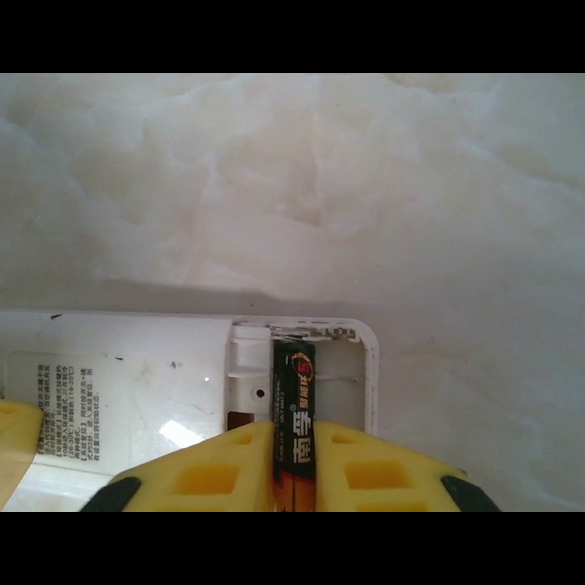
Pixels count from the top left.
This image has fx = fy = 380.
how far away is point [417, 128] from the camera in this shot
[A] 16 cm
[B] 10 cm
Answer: B
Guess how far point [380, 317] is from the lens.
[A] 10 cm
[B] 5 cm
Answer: A
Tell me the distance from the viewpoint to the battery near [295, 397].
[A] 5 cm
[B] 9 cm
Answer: B
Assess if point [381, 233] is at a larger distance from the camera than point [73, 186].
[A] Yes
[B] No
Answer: B
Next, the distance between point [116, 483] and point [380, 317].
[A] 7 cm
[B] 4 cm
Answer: A
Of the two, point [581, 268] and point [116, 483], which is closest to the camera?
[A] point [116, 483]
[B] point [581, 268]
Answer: A
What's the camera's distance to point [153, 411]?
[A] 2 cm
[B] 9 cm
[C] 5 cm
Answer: B
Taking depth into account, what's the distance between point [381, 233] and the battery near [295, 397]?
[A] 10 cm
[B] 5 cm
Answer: B
